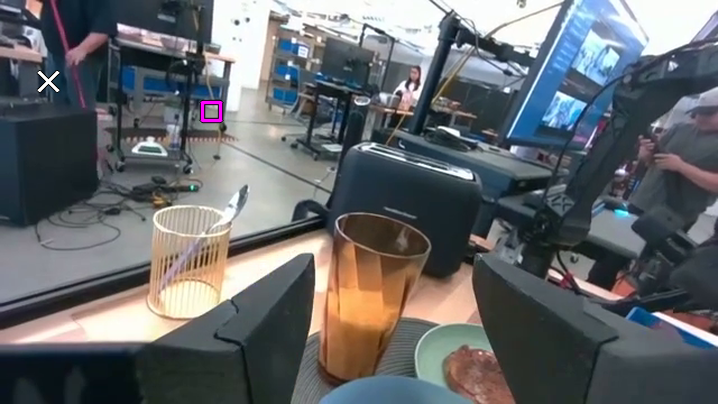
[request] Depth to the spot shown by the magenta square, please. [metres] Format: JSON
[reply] {"result_m": 5.18}
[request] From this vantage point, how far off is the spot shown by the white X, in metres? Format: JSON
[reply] {"result_m": 2.44}
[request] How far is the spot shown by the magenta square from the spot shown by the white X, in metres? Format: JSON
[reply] {"result_m": 2.78}
